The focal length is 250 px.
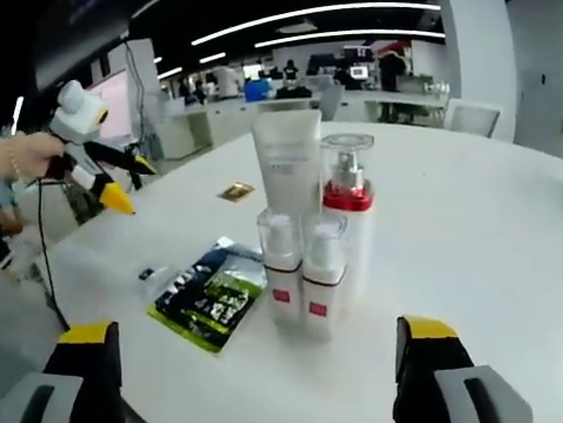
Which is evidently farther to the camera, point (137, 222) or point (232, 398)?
point (137, 222)

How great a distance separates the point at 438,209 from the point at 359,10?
17.438ft

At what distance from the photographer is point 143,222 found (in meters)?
0.462

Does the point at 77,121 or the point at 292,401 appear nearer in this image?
the point at 292,401

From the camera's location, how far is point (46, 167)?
0.770ft

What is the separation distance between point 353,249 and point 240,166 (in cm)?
53.5

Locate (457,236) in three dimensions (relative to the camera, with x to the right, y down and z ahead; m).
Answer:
(0.267, 0.036, 0.307)

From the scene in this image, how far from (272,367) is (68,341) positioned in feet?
0.568

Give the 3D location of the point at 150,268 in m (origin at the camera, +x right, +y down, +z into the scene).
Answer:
(-0.194, 0.085, 0.329)

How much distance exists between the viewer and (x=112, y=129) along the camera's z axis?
645mm

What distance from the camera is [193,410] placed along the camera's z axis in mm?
151

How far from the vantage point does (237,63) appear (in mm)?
4734

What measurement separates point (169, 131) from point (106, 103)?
3.556m

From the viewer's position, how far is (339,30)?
161.37 inches

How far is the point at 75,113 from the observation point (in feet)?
0.726

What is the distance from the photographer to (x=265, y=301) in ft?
0.855

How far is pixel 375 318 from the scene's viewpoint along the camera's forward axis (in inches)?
8.75

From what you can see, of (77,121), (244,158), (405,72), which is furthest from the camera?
(405,72)

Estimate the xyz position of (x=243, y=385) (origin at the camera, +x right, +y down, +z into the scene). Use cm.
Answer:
(-2.9, 15.0, 17.5)

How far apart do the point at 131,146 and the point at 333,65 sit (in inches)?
198.05

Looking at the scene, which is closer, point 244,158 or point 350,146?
point 350,146

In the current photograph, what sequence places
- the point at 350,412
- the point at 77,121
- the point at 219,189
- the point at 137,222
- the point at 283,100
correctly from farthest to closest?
the point at 283,100 → the point at 219,189 → the point at 137,222 → the point at 77,121 → the point at 350,412

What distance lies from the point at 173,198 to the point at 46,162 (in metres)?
0.327
